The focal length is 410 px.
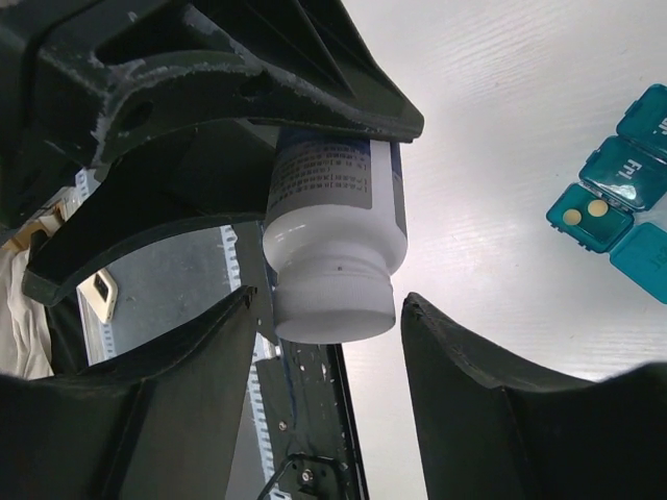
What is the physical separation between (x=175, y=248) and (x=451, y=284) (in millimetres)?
373

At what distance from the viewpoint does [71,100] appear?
2.51 inches

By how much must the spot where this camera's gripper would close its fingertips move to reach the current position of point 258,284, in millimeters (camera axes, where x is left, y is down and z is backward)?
(78, 20, -287)

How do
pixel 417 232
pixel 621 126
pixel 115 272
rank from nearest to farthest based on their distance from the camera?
pixel 621 126 → pixel 417 232 → pixel 115 272

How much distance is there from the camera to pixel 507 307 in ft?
0.933

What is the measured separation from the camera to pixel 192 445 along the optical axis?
86 millimetres

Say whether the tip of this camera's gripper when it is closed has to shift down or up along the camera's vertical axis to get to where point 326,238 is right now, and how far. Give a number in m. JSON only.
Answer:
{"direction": "up", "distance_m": 0.022}

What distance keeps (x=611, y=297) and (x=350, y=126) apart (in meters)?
0.212

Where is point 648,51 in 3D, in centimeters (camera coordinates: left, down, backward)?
(-17.3, -10.9, -22.3)

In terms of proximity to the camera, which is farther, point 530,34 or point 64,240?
point 530,34

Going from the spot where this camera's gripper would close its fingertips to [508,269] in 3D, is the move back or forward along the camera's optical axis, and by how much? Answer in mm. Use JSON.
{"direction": "forward", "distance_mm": 132}

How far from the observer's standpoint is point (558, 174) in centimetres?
25.6

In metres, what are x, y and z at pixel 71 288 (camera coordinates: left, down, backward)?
(0.079, 0.012, -0.122)

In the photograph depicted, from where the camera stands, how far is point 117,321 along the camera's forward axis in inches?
25.99

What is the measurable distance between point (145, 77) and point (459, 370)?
0.252 ft

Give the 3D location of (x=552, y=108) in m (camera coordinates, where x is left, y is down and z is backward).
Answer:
(-0.137, -0.089, -0.255)

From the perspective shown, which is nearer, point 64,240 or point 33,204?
point 33,204

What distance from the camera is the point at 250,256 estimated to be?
441 millimetres

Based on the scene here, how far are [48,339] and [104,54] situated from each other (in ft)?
3.587

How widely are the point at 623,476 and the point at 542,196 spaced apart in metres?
0.254

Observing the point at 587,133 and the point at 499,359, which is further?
the point at 587,133

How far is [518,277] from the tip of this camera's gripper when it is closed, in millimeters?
181

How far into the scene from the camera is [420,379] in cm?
11.7

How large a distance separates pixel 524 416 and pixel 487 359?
3.1cm

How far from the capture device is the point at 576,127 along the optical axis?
0.812 feet

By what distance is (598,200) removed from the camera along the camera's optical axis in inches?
9.02

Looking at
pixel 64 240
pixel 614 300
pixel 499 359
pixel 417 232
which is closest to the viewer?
pixel 499 359
